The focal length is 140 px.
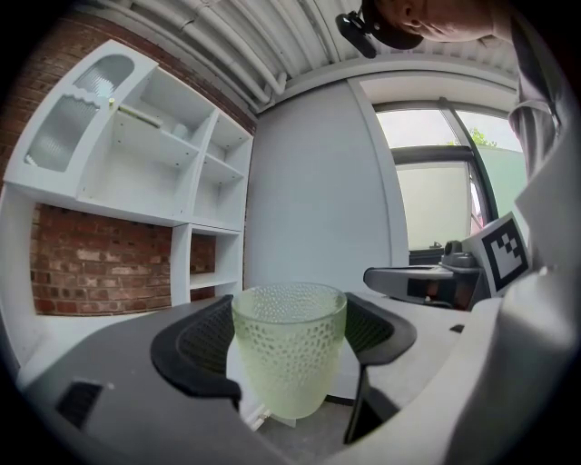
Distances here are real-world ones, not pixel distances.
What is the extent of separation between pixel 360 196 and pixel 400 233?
0.909ft

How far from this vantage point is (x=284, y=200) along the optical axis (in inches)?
33.66

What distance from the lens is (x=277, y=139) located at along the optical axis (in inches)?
37.96

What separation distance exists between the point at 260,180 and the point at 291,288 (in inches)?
38.92

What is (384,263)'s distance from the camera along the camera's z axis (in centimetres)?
57.7

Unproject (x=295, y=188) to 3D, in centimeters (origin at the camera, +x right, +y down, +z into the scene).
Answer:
(3.4, -27.2, 83.4)

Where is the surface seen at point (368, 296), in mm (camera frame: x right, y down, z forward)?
(45, 38, 69)

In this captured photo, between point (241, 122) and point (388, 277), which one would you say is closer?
point (388, 277)

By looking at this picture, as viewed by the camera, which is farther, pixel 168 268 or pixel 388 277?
pixel 168 268

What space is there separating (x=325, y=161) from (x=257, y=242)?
68.3cm

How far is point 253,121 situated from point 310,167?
2.487ft

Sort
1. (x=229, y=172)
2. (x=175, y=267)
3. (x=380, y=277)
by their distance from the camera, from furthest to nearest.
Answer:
(x=229, y=172), (x=175, y=267), (x=380, y=277)

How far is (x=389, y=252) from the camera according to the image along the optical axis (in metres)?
0.574

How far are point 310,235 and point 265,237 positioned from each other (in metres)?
0.302

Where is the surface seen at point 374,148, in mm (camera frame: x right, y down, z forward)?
(494, -489, 655)

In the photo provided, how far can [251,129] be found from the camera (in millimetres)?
976

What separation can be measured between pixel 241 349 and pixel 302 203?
0.780m

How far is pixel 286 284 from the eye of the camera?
0.341ft

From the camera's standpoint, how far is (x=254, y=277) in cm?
87.4

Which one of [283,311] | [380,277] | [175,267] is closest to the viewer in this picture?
[283,311]

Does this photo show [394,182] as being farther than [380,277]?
Yes

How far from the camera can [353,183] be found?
0.690 m

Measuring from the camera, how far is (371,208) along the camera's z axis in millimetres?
637
